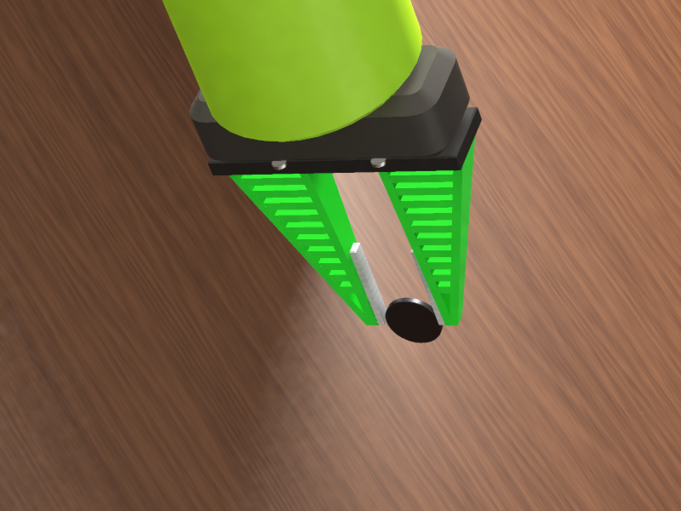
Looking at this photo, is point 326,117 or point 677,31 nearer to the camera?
point 326,117

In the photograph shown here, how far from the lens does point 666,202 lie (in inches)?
79.13

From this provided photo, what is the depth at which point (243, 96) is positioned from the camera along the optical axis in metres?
0.825

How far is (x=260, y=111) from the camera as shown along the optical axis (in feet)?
2.711

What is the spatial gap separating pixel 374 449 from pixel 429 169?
102.9 cm

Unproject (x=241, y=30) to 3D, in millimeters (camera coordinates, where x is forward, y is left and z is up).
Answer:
(806, 29, 65)

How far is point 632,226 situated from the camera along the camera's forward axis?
1.994 m

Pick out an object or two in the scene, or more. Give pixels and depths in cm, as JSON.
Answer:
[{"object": "coin", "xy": [413, 320], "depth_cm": 92.2}]

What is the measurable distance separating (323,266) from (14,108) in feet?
3.439

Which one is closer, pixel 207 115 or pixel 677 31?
pixel 207 115

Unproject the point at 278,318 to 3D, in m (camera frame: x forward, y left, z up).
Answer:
(1.901, 0.042, -0.043)

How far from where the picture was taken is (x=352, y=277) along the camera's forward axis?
0.911m

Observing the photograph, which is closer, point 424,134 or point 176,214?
point 424,134

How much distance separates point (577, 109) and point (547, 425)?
10.05 inches

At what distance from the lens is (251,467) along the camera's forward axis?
6.057 feet

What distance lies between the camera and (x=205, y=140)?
87.1 centimetres

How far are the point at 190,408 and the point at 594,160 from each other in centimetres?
36.5

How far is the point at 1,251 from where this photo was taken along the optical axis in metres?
1.880
